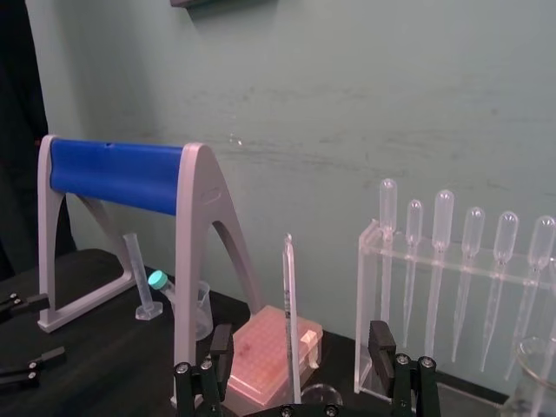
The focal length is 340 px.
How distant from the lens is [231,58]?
72.1cm

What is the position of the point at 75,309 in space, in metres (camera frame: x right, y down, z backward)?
(-0.322, 0.149, -0.529)

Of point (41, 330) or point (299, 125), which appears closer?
point (41, 330)

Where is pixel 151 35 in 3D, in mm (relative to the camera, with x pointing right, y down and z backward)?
(-315, -434, -823)

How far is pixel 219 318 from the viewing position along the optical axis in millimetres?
517

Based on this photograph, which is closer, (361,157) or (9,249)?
(361,157)

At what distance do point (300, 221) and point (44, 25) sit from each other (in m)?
1.017

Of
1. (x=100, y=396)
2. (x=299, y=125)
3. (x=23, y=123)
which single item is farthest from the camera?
(x=23, y=123)

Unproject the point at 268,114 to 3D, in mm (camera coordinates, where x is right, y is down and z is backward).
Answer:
(-28, -210, -719)

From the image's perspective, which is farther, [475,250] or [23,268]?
[23,268]

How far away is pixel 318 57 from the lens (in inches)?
24.30

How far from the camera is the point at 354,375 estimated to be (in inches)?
15.78

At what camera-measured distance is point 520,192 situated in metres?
0.513

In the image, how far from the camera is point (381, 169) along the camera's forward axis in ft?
2.042

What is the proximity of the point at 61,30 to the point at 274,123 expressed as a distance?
794mm

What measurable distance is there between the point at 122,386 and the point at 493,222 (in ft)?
1.916

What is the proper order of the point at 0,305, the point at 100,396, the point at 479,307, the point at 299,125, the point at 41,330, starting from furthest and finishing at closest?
the point at 299,125 > the point at 479,307 > the point at 41,330 > the point at 100,396 > the point at 0,305

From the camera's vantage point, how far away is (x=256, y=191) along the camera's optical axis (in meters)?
0.809

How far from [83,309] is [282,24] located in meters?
0.603

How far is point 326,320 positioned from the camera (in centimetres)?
81.8

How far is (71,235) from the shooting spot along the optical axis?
1241 millimetres

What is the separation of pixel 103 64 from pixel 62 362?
893 millimetres

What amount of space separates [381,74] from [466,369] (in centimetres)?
56.4
